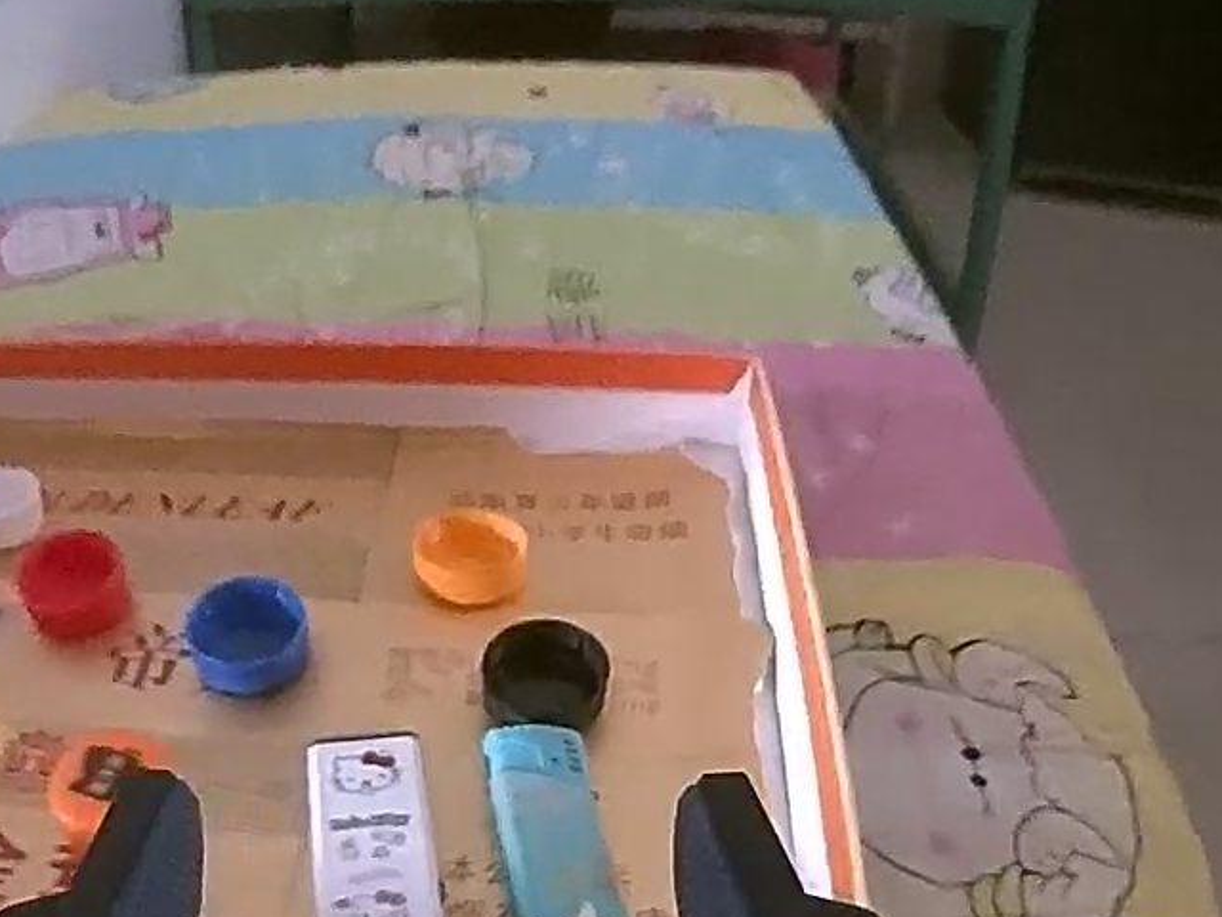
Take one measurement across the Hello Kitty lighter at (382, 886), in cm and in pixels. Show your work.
Real size: about 2.5 cm
Edge pixels: (314, 894), (439, 880)
Apparent size = sqrt((439 - 314)^2 + (894 - 880)^2) = 126 px
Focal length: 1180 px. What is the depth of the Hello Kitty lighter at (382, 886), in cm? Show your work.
Distance from the camera = focal length * real size / apparent size = 1180 * 2.5 / 126 = 23.4 cm
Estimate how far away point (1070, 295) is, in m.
1.601
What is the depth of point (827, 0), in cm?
98.2
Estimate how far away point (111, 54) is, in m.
0.875
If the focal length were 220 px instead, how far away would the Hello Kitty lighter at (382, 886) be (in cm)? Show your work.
Distance from the camera = focal length * real size / apparent size = 220 * 2.5 / 126 = 4.4 cm
